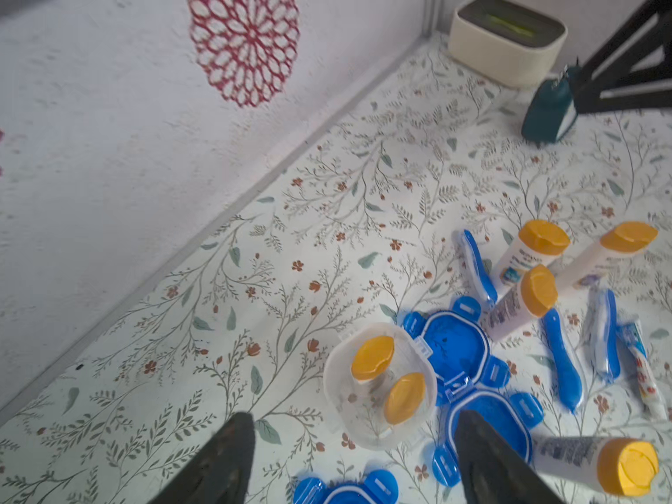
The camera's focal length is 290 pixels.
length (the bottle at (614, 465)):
10.9 cm
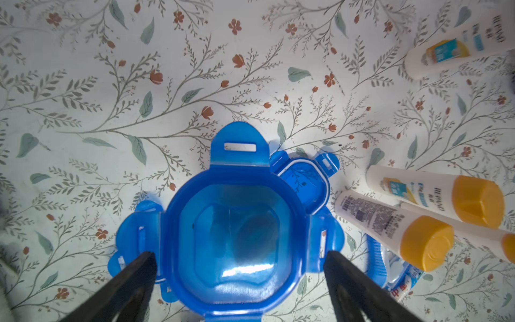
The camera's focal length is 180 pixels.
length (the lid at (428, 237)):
4.1 cm
